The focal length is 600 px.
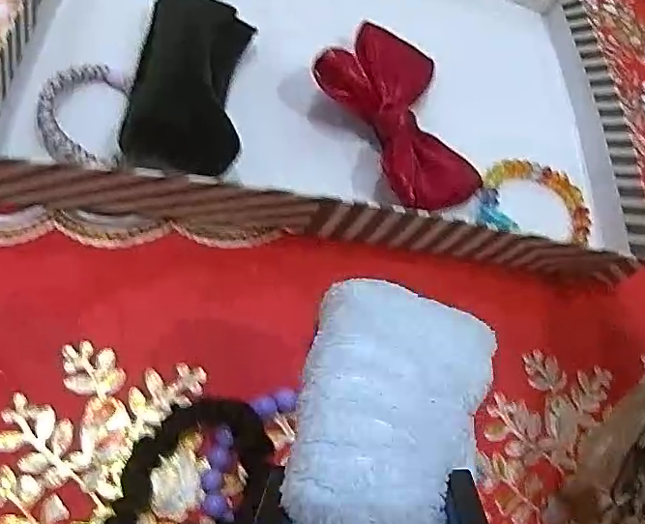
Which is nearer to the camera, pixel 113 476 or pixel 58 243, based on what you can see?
pixel 113 476

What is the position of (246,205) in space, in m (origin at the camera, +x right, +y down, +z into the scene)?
(-0.031, -0.023, 0.238)

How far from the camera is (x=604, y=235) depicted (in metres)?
0.317

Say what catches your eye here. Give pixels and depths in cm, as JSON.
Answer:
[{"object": "fluffy pale-blue scrunchie", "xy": [391, 431], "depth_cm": 10.7}]

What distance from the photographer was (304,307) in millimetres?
253

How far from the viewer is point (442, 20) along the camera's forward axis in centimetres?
35.8

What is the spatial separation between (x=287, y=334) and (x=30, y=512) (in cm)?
12.7

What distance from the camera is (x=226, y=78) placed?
0.276 meters

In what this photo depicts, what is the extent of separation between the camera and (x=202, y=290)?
0.800 feet

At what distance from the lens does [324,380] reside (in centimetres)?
11.0

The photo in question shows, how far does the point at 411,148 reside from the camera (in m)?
0.283

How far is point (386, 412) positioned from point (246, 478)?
12.5 cm

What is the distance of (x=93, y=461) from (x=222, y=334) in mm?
73

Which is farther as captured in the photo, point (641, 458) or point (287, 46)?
point (287, 46)

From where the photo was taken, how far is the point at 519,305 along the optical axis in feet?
0.943

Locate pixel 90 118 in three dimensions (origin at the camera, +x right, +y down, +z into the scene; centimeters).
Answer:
(-10.8, -6.9, 25.9)

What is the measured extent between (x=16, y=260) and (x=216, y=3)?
0.154 m

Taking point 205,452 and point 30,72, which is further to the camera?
point 30,72
